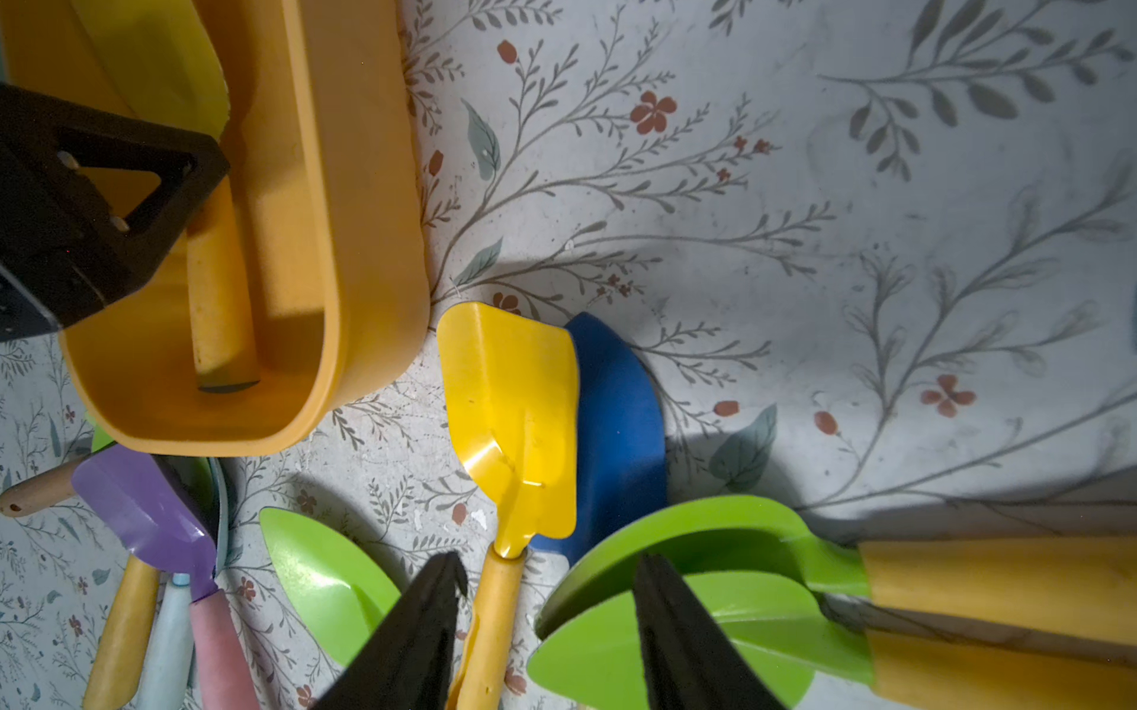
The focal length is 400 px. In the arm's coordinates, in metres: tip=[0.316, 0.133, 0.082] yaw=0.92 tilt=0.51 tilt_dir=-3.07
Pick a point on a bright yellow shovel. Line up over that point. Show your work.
Bright yellow shovel: pixel (511, 419)
Going straight down, the gripper lands at: (613, 467)
Error right in the image ~ -0.044 m
Error up in the image ~ 0.014 m
Image right, in the arm's axes = (cos(yaw), sin(yaw)) = (cos(0.92), sin(0.92)) = (0.606, 0.796)
Image up, in the arm's axes = (-sin(yaw), cos(yaw)) = (-0.796, 0.606)
Move = error right * image right + error up * image up = -0.044 * (0.606, 0.796) + 0.014 * (-0.796, 0.606) = (-0.038, -0.027) m
New position = tip + move = (0.316, 0.133) + (-0.038, -0.027) = (0.278, 0.106) m
Distance to move = sqrt((-0.038)**2 + (-0.027)**2) = 0.047 m
Already lined up (within 0.02 m)? 0.047 >= 0.02, so no
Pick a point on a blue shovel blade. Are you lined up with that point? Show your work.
Blue shovel blade: pixel (621, 419)
Going straight down, the gripper lands at: (613, 467)
Error right in the image ~ 0.002 m
Error up in the image ~ 0.018 m
Image right, in the arm's axes = (cos(yaw), sin(yaw)) = (cos(0.92), sin(0.92)) = (0.606, 0.796)
Image up, in the arm's axes = (-sin(yaw), cos(yaw)) = (-0.796, 0.606)
Move = error right * image right + error up * image up = 0.002 * (0.606, 0.796) + 0.018 * (-0.796, 0.606) = (-0.013, 0.012) m
New position = tip + move = (0.316, 0.133) + (-0.013, 0.012) = (0.303, 0.145) m
Distance to move = sqrt((-0.013)**2 + 0.012**2) = 0.018 m
Lined up (within 0.02 m)? 0.018 < 0.02, so yes
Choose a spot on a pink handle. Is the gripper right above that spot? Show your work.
Pink handle: pixel (223, 651)
Going straight down, the gripper lands at: (613, 467)
Error right in the image ~ -0.237 m
Error up in the image ~ -0.139 m
Image right, in the arm's axes = (cos(yaw), sin(yaw)) = (cos(0.92), sin(0.92)) = (0.606, 0.796)
Image up, in the arm's axes = (-sin(yaw), cos(yaw)) = (-0.796, 0.606)
Move = error right * image right + error up * image up = -0.237 * (0.606, 0.796) + (-0.139) * (-0.796, 0.606) = (-0.033, -0.273) m
New position = tip + move = (0.316, 0.133) + (-0.033, -0.273) = (0.283, -0.140) m
Distance to move = sqrt((-0.033)**2 + (-0.273)**2) = 0.275 m
Lined up (within 0.02 m)? 0.275 >= 0.02, so no
